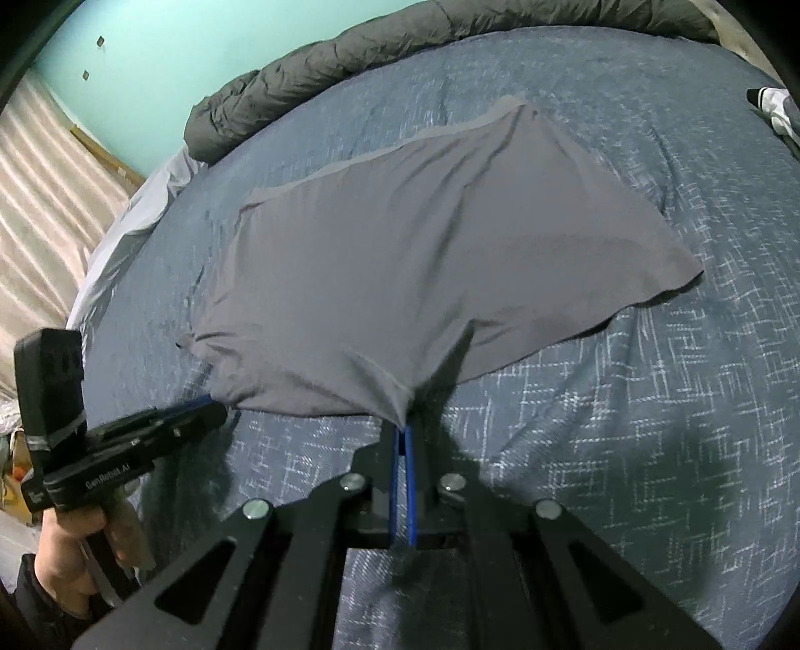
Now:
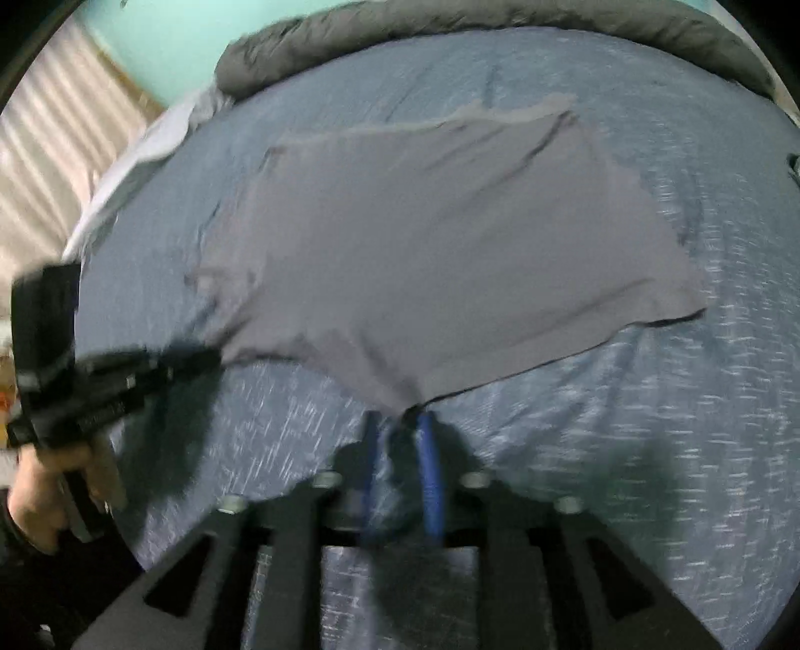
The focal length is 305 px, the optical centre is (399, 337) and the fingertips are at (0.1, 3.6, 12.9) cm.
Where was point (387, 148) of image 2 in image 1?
[353, 181]
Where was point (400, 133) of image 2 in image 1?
[364, 164]
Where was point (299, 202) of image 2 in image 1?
[275, 253]
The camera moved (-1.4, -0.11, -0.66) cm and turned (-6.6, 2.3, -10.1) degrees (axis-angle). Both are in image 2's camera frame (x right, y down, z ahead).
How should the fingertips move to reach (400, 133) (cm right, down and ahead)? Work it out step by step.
Same point in image 1: (364, 164)
Lens distortion: too large to triangulate
Estimated depth ≈ 23.7 cm
Right of the camera ≈ 0.1 cm
Down from the camera ≈ -19.0 cm
Offset = (right, down, depth) - fingertips = (0.1, -19.0, 23.7) - (0.1, 3.6, 12.9) = (0.0, -22.6, 10.8) cm
Between the fingers? no
